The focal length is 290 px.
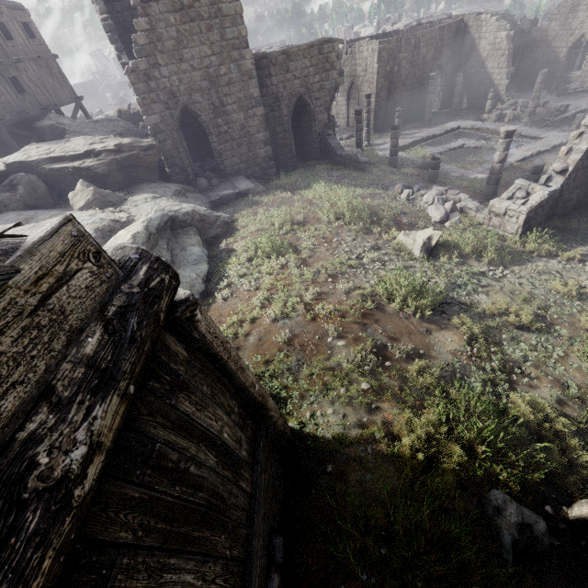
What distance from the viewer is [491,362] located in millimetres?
6258

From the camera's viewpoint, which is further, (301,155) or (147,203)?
(301,155)

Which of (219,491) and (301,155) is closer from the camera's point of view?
(219,491)

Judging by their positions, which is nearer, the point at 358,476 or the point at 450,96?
the point at 358,476

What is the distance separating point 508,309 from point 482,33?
31887 millimetres

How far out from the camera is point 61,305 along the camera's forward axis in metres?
1.33

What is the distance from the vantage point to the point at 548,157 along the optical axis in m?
18.3

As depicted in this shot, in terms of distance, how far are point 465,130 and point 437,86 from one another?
8.52 metres

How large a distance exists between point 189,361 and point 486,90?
3736cm

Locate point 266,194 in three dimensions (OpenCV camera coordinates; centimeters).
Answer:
(-143, -525, 1548)

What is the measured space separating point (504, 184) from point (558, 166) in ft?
17.6

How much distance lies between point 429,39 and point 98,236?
32.7m

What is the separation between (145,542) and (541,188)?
14.2m

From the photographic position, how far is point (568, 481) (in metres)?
4.38

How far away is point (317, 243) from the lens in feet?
32.7

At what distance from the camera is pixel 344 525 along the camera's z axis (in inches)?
134

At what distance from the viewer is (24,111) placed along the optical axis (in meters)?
19.8

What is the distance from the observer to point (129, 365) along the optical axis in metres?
1.49

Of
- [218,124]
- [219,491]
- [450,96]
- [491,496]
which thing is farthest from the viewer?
[450,96]

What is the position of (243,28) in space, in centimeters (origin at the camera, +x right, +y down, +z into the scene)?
(-242, -1261, 1394)

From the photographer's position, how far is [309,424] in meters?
4.86

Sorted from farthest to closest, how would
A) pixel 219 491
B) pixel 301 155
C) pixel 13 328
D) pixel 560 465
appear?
pixel 301 155 → pixel 560 465 → pixel 219 491 → pixel 13 328

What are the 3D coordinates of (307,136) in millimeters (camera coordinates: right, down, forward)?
(972, -11498, 21453)
